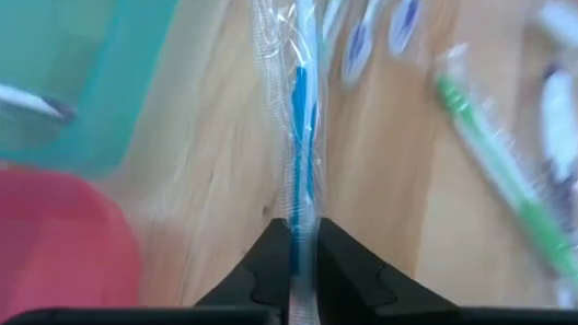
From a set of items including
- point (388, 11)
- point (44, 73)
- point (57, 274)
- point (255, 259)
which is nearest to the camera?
point (255, 259)

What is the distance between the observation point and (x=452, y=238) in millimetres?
183

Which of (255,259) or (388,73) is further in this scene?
(388,73)

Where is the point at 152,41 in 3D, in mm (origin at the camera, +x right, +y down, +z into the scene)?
(-73, -64, 186)

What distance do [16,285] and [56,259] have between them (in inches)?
0.71

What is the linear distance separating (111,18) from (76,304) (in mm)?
144

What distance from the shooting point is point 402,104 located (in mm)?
199

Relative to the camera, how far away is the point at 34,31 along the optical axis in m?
0.177

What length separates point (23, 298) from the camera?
0.144 m

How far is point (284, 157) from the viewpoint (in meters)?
0.180

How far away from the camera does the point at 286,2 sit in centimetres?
20.3

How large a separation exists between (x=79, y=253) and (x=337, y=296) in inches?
5.20

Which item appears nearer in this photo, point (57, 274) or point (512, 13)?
point (57, 274)

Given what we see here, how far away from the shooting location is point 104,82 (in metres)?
0.176

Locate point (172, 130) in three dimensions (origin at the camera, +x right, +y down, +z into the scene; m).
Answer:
(-0.058, -0.016, 0.176)

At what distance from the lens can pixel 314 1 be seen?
20.7 centimetres

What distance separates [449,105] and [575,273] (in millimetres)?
108
